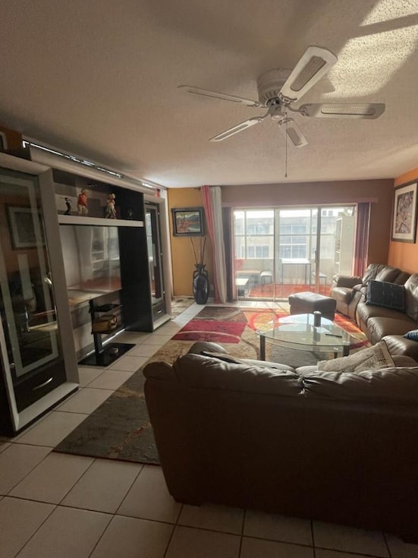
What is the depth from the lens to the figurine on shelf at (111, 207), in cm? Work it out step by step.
Edges: (111, 193), (112, 218)
True span parallel to the image plane ≈ 31.9 cm
Span in pixels = √((112 - 111)² + (218 - 193)²) = 25 px
Focal length ≈ 270 px
Distance from the camera = focal length × true span / span in pixels = 270 × 31.9 / 25 = 344.5 cm
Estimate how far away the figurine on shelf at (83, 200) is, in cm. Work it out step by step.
Edges: (82, 189), (82, 215)
True span parallel to the image plane ≈ 28.2 cm
Span in pixels = 215 - 189 = 26 px
Distance from the camera = focal length × true span / span in pixels = 270 × 28.2 / 26 = 292.8 cm
